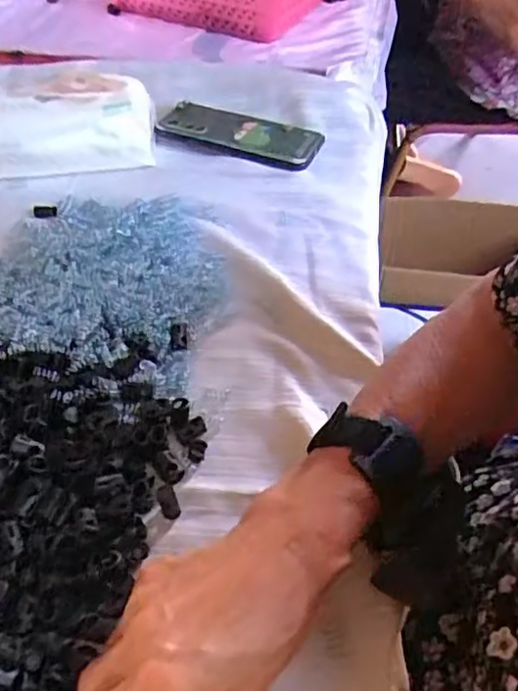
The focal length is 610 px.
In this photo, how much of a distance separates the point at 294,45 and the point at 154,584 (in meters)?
0.68

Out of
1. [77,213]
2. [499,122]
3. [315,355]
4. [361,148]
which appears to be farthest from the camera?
[499,122]

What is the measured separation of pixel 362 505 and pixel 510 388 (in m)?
0.11

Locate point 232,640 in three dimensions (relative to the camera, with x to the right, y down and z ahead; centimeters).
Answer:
(-1.1, 12.2, 25.7)

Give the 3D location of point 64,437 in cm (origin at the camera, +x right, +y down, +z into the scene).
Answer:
(-11.7, 5.5, 36.6)

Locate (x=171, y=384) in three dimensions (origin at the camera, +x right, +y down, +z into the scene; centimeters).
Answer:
(-5.9, 2.6, 41.4)

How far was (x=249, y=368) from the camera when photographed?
431 millimetres

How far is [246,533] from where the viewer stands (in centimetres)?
29.0

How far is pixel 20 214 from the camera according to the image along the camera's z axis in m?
0.54

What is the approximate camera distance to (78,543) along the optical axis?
33.3 cm

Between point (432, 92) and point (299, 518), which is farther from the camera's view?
point (432, 92)

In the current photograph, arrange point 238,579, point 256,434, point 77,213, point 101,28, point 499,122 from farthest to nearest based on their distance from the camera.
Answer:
point 499,122, point 101,28, point 77,213, point 256,434, point 238,579

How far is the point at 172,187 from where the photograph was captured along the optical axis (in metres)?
0.56

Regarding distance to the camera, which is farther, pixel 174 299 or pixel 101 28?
pixel 101 28

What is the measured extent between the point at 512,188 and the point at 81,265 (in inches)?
52.95

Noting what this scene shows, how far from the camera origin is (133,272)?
1.491 feet

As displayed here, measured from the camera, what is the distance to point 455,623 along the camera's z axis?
340 mm

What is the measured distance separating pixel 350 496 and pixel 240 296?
215mm

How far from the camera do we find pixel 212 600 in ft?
0.88

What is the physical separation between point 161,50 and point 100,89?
205 mm

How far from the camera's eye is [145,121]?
55.5 centimetres

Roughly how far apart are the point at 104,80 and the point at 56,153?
86 mm

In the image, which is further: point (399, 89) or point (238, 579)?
point (399, 89)
